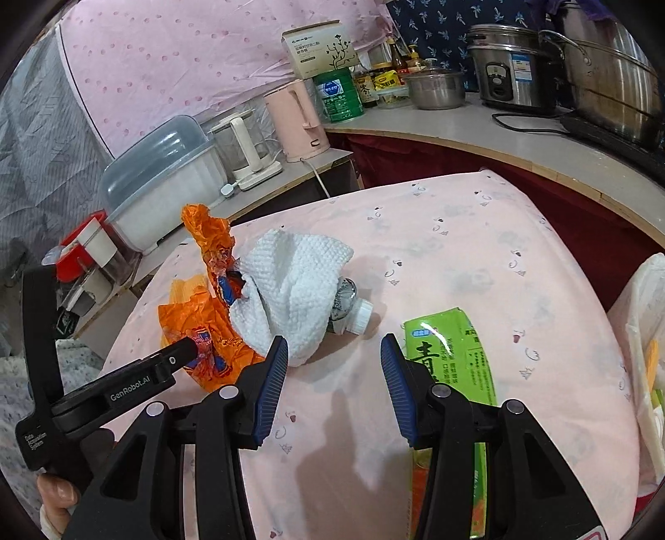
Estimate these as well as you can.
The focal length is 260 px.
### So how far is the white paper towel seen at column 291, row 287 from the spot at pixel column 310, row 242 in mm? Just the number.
36

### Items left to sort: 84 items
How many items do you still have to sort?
I still have 84 items to sort.

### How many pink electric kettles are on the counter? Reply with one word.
One

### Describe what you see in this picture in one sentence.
Black gripper jaws with blue pads reach over a table with a pale pink patterned cloth holding an orange wrapper, a crumpled white cloth or paper towel, a clear bottle and a green package, with kitchen counters behind.

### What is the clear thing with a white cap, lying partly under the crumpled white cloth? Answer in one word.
Bottle

